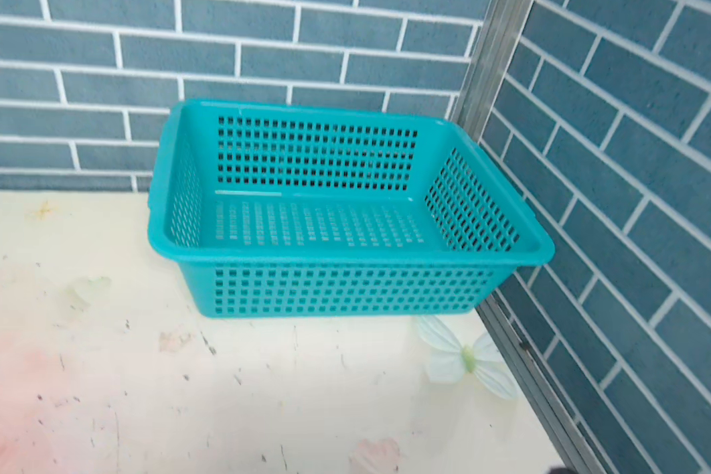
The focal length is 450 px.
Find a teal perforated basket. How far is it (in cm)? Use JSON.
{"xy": [318, 211], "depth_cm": 57.2}
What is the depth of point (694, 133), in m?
0.34
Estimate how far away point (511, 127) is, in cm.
53.4
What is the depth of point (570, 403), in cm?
45.8
